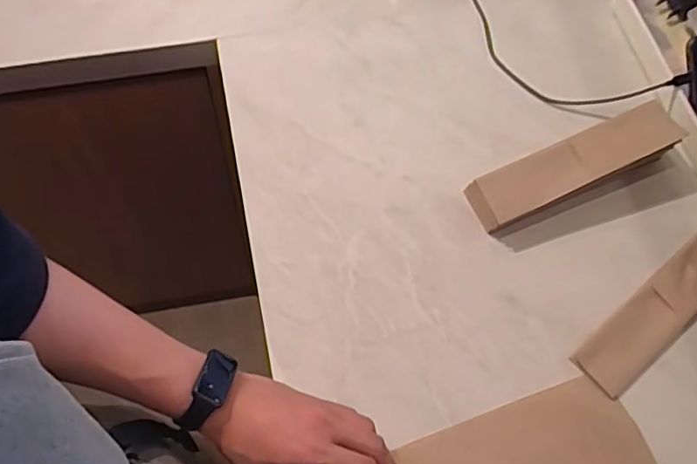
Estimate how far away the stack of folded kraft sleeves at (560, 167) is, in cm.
56.6
